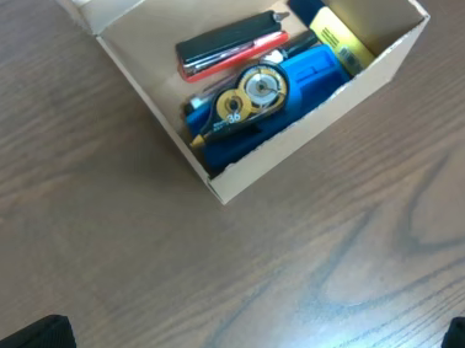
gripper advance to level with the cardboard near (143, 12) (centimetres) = 25
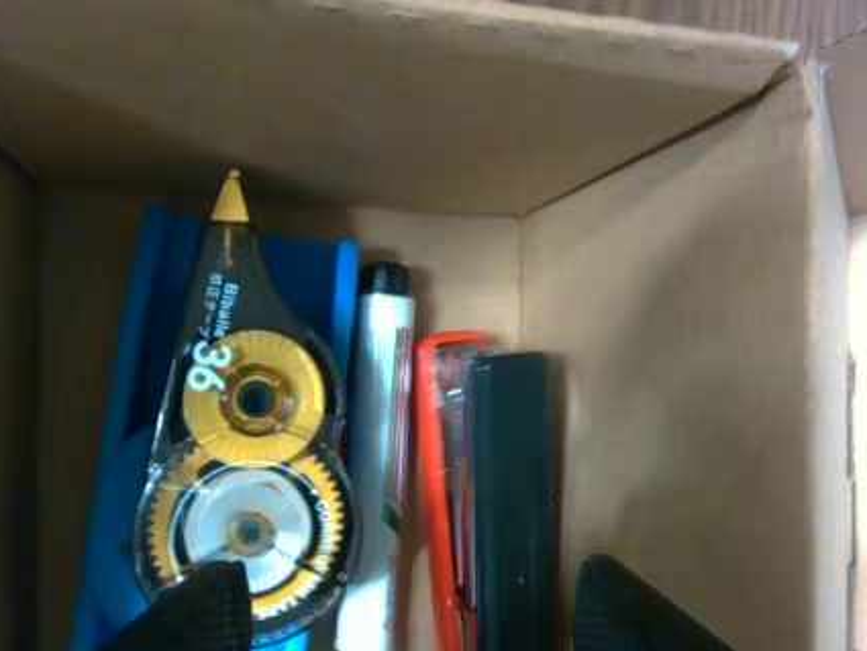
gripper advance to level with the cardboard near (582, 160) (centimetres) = 8
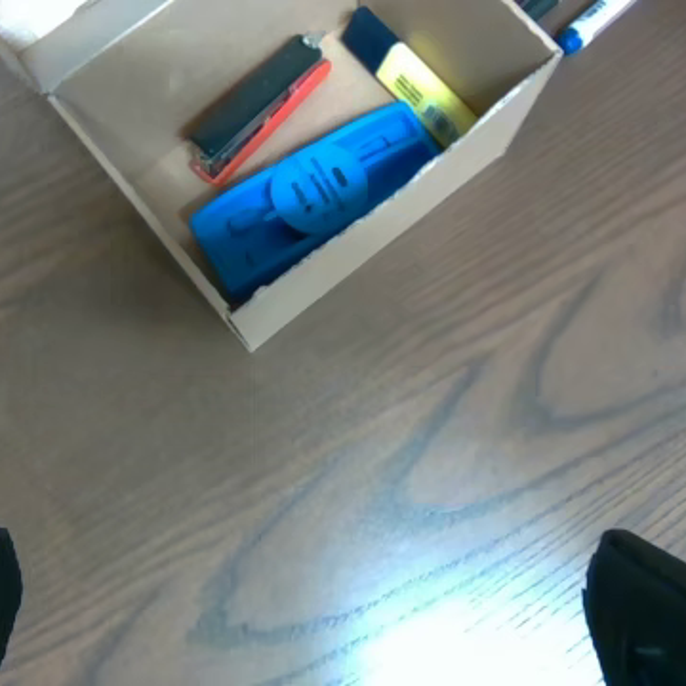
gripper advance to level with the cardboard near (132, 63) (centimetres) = 26
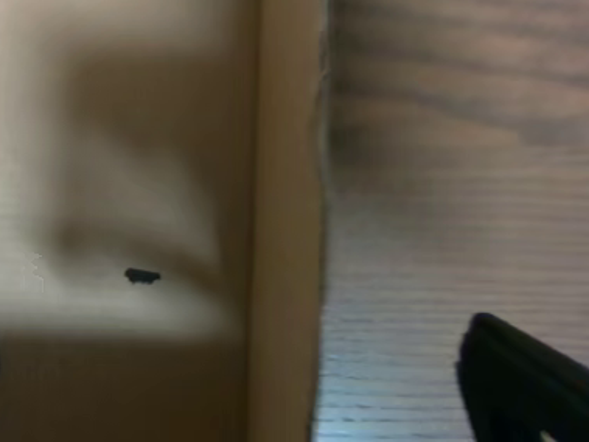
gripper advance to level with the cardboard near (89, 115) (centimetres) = 10
